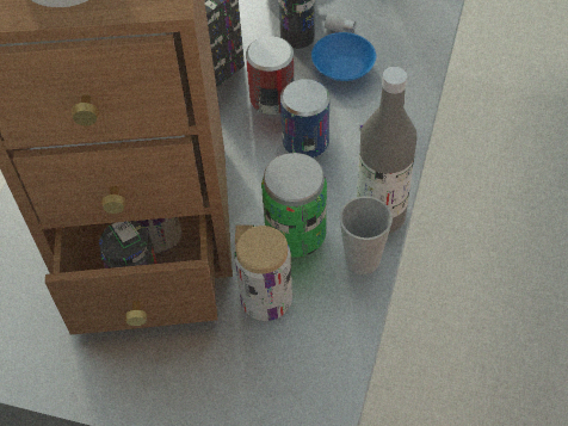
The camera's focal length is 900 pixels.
**Distance to the bowl at [344, 56] exceeds distance to the jar at [296, 201] by how much? No need to be exact.**
1 foot more distance.

**How far into the scene is the can at [269, 72], counting from the camera? No need to be exact.**
5 feet from the camera.

**What is the Euclidean distance between the jar at [296, 201] and the can at [269, 72]? No need to be exact.**
I'd say 1 foot.

